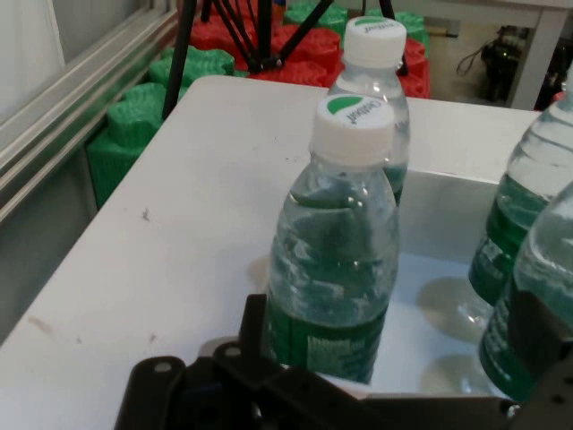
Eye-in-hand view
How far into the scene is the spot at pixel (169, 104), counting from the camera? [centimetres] 68.7 cm
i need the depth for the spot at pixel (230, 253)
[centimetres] 42.9 cm
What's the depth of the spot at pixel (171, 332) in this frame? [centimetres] 36.4 cm
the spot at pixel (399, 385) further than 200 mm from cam Yes
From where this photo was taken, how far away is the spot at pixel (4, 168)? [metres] 0.538 m
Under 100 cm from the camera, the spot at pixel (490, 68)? No
